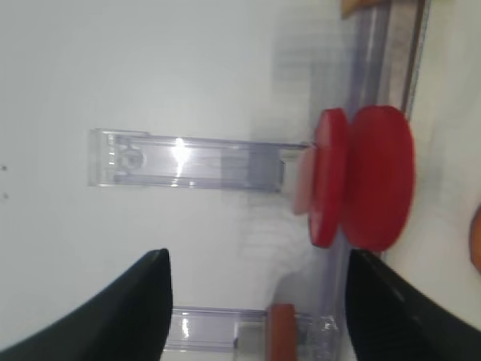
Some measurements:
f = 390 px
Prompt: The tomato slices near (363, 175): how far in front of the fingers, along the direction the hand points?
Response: about 9.3cm

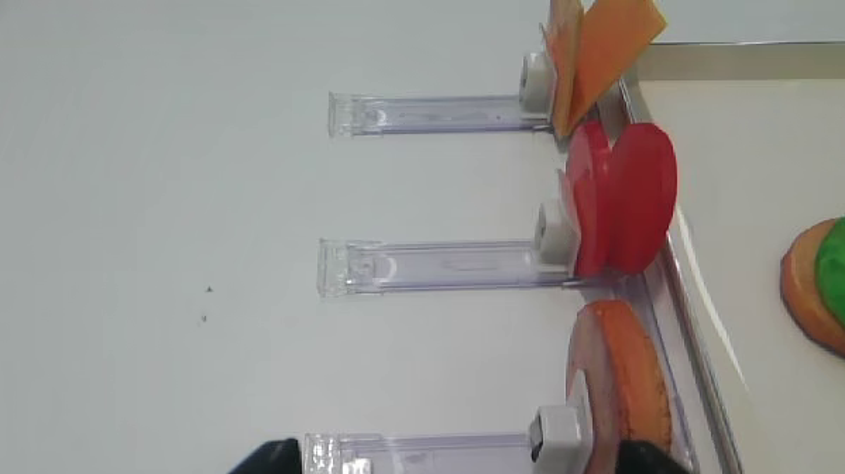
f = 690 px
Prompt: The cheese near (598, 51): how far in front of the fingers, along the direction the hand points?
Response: about 36.5cm

